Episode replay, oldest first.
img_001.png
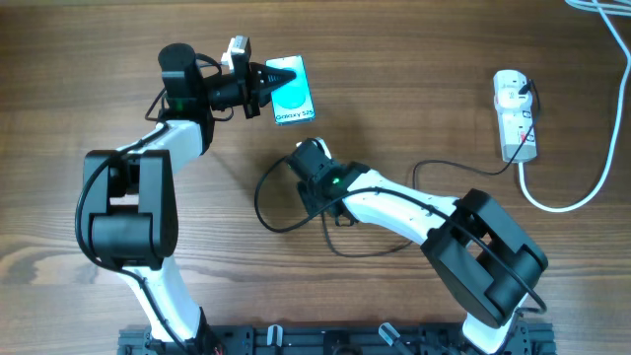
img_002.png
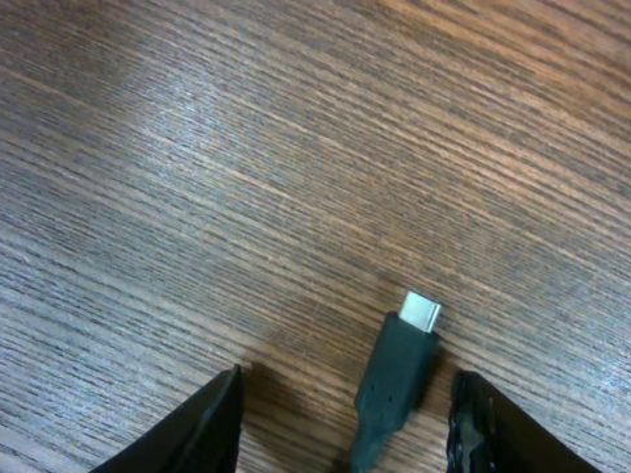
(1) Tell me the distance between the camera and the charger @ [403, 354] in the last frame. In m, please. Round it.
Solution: 0.09 meters.
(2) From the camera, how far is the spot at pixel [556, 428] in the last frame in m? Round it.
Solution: 0.09 meters.
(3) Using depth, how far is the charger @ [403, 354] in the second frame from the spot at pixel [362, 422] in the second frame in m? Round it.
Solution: 0.02 meters.
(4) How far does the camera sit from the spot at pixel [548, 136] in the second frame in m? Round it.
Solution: 0.09 meters.
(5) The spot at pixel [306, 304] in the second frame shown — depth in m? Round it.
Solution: 0.10 meters.
